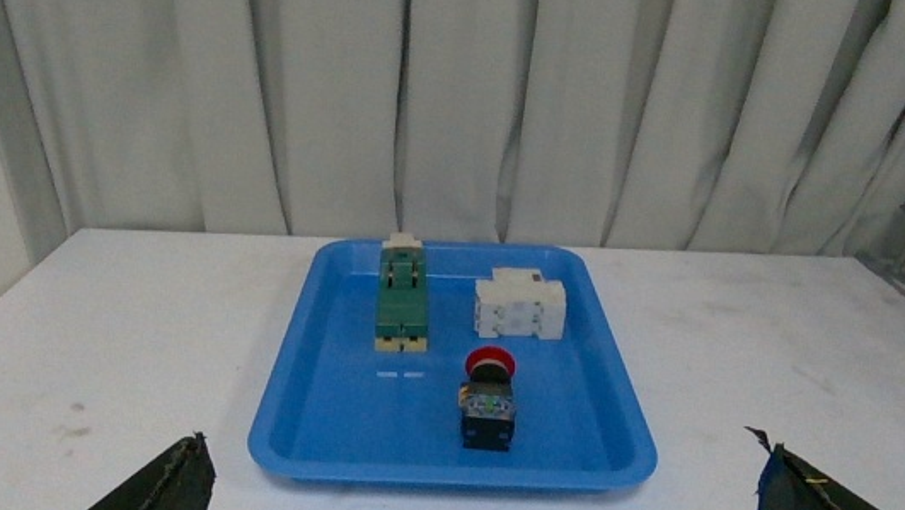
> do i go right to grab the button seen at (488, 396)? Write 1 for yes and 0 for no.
1
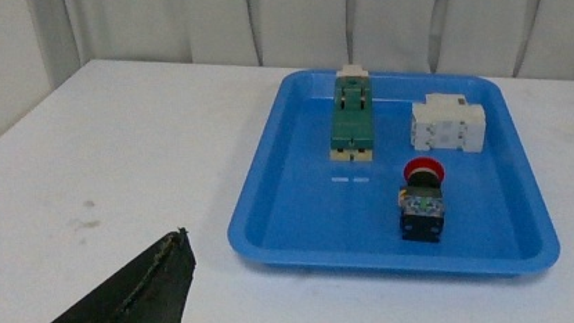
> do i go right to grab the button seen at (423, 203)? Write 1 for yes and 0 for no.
1
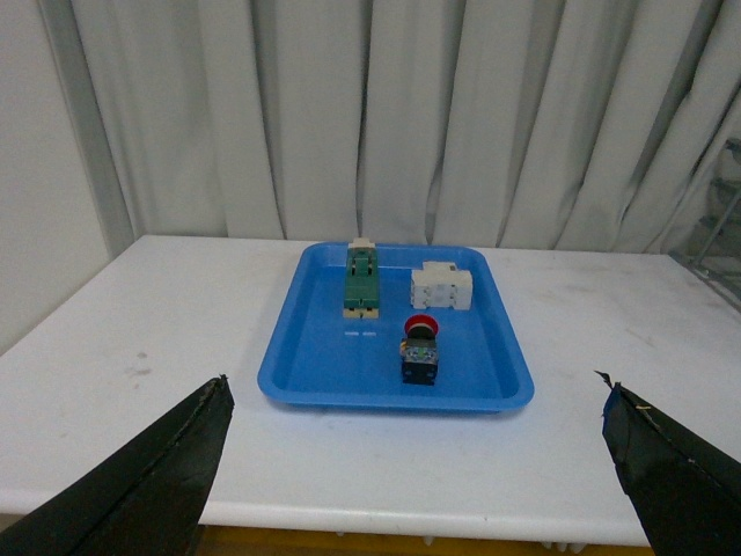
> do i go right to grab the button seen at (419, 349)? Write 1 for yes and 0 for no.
1
